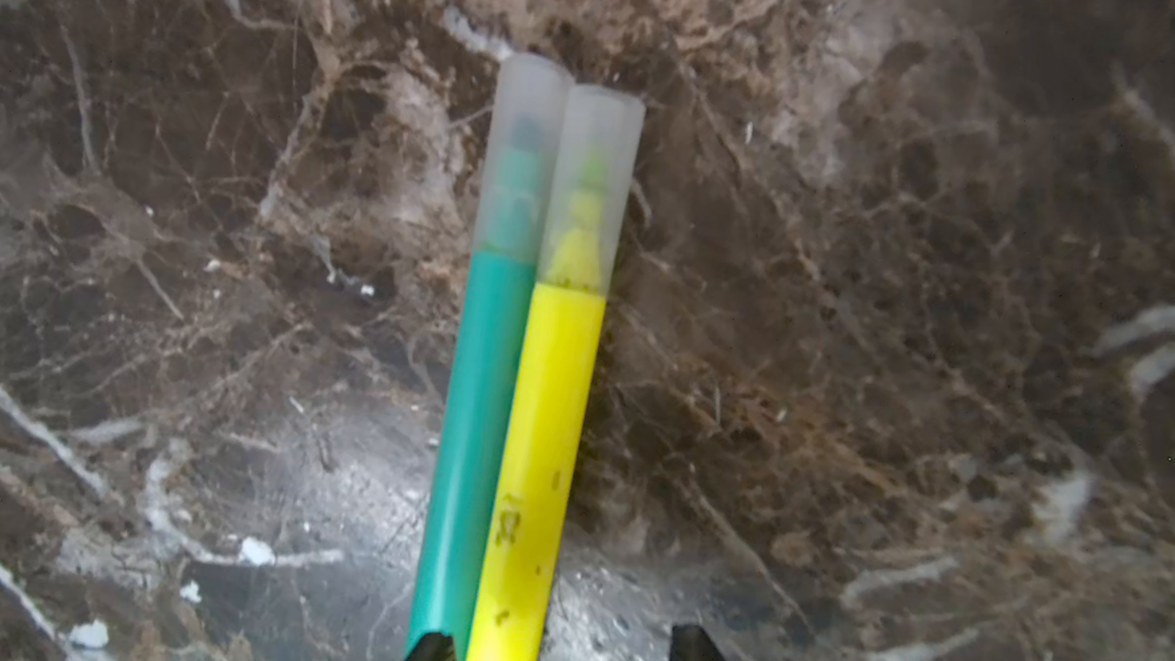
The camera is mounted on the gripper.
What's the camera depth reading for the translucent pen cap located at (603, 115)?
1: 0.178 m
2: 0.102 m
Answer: 2
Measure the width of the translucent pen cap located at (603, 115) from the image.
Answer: 0.015 m
